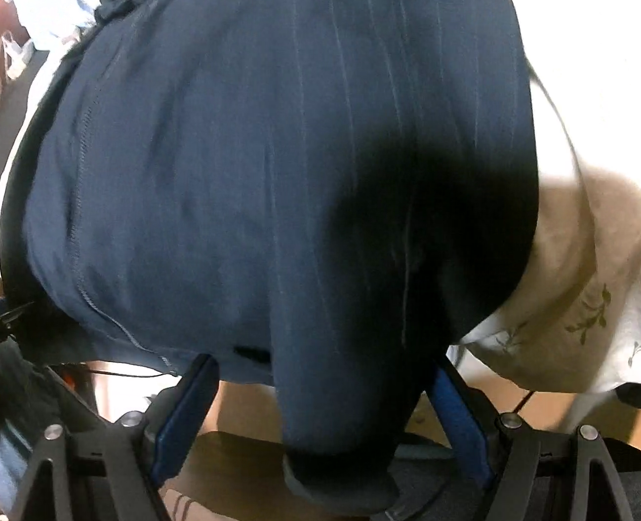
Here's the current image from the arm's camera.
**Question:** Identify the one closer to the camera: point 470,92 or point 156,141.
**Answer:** Point 470,92.

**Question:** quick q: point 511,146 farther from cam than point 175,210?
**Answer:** No.

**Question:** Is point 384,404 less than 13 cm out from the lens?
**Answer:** Yes.

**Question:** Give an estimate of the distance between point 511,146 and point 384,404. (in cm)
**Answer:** 8.7 cm.

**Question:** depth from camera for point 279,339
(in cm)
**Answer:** 8.7 cm.

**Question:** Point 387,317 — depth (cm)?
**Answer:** 8.4 cm.

